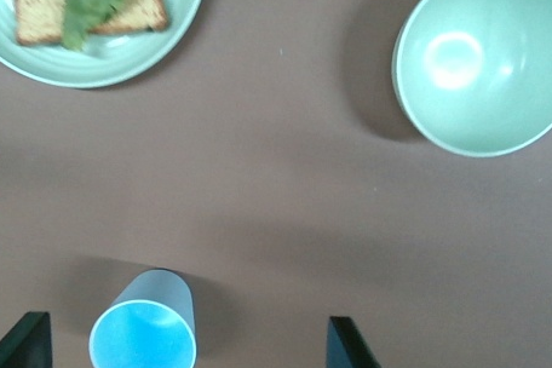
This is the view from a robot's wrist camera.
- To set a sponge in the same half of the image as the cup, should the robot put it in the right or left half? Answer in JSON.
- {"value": "left"}
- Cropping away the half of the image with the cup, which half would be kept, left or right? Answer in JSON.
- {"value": "right"}
